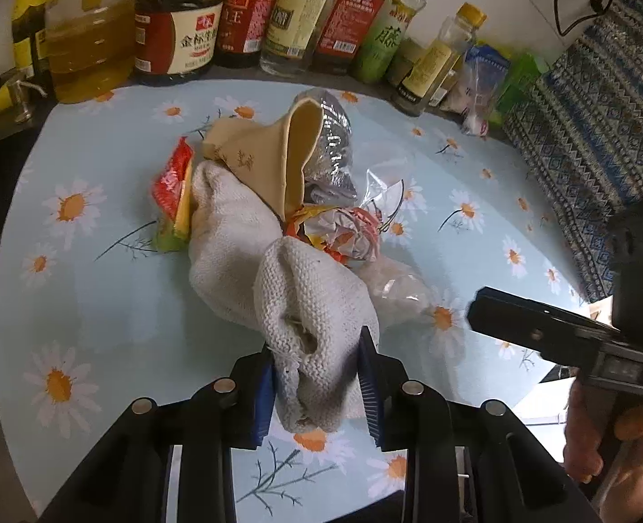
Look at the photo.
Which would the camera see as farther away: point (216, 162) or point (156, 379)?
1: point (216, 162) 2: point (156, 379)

1

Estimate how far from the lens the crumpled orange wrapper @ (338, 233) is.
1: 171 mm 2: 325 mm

1

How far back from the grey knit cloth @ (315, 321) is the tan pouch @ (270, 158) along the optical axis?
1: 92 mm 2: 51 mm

2

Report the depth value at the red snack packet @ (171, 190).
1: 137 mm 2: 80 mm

1

